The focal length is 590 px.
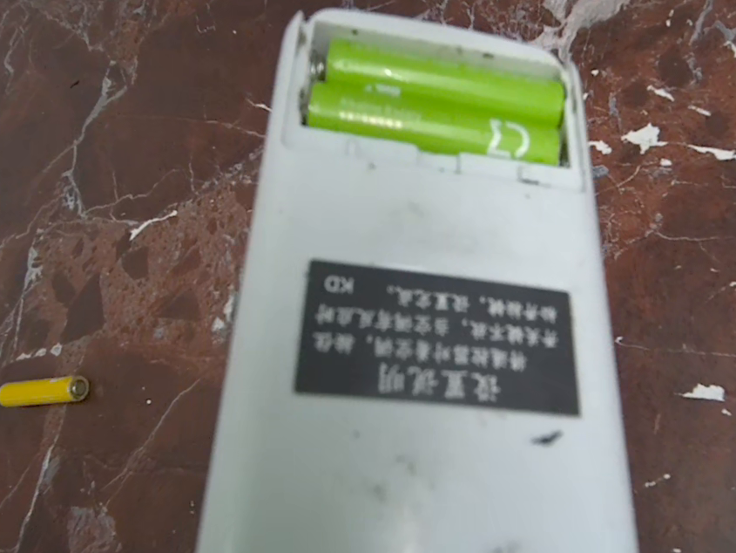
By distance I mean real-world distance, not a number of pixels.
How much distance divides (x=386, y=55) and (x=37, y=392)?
24.2 centimetres

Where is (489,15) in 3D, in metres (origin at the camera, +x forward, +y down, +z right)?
(0.235, -0.100, 0.051)

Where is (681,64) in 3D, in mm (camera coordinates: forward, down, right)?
(196, -70, 112)

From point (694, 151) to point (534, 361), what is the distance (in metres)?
0.151

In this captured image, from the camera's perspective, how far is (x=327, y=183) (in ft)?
0.280

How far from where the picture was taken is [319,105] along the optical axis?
0.309 feet

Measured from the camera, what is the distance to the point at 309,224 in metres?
0.082

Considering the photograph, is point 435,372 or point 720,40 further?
point 720,40

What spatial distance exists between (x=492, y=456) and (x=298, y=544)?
0.94 inches

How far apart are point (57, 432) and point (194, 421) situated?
0.074 m

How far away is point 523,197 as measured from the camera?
8.7 cm

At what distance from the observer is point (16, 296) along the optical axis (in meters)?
0.311

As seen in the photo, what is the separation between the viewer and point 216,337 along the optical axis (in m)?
0.253

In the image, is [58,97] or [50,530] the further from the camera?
[58,97]

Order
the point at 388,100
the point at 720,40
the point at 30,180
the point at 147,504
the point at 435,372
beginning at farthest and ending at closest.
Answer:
the point at 30,180 → the point at 147,504 → the point at 720,40 → the point at 388,100 → the point at 435,372

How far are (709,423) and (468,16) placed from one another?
171mm

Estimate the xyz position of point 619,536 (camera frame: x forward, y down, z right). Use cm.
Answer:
(6.7, 2.9, 3.0)

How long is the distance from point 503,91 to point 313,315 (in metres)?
0.051

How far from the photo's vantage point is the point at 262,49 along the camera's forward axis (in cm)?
28.3

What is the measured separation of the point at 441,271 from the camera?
8.0 centimetres

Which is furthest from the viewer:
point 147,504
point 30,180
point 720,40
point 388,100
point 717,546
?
point 30,180

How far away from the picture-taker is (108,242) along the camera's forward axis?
294mm

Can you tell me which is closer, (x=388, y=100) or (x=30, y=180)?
(x=388, y=100)
